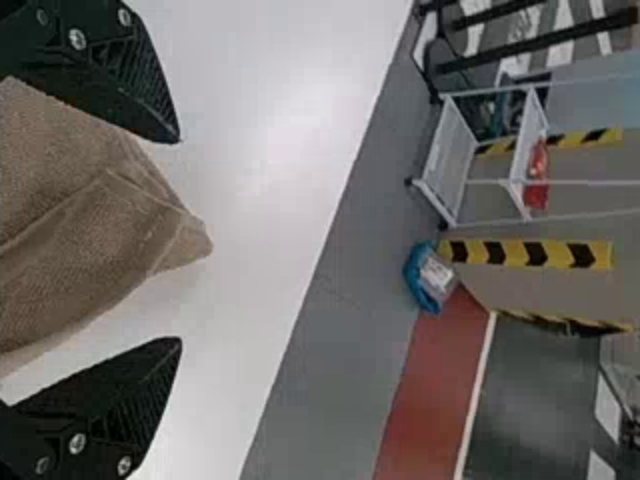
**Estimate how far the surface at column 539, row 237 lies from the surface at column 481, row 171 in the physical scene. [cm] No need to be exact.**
55 cm

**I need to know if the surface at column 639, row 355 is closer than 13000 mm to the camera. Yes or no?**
yes

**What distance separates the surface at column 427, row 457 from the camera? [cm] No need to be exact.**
220 cm

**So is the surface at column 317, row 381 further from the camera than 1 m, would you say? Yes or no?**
yes

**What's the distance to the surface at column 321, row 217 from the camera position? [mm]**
461 mm

